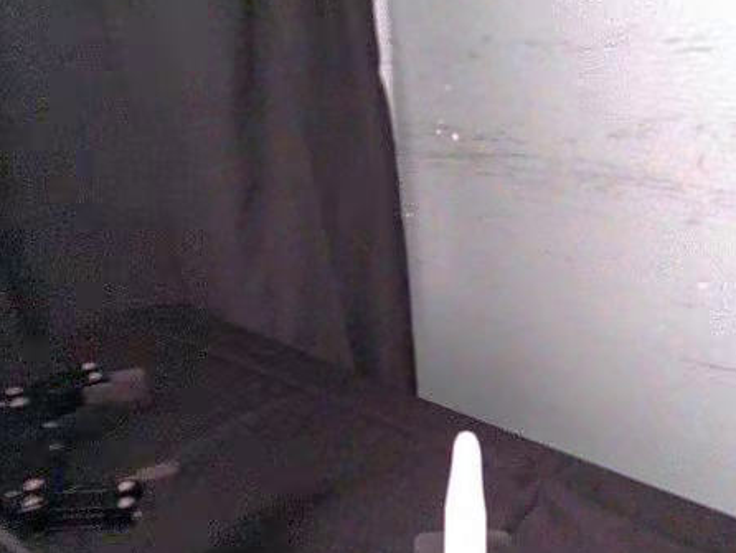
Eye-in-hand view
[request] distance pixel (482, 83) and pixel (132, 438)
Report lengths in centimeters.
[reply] Roughly 53.9 centimeters.
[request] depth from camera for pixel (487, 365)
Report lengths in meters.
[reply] Roughly 0.896 meters.
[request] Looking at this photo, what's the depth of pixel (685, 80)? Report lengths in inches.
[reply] Roughly 24.1 inches.
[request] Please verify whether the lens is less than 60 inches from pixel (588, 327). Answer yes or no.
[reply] Yes.
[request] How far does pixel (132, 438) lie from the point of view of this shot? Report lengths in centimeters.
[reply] Roughly 56.0 centimeters.
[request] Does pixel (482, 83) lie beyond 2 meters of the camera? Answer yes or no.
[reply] No.
